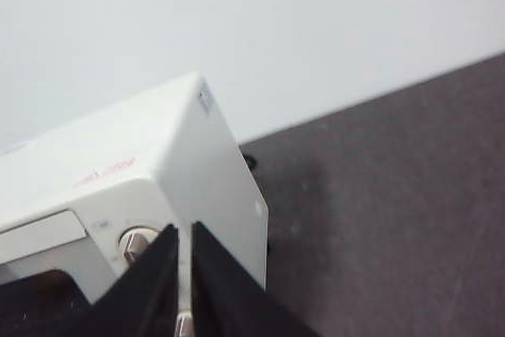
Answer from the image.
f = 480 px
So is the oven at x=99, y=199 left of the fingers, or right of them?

Left, that's it.

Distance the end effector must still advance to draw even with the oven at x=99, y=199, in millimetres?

162 mm forward.

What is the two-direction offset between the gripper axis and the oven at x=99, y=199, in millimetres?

Move 53 mm left and 84 mm down.

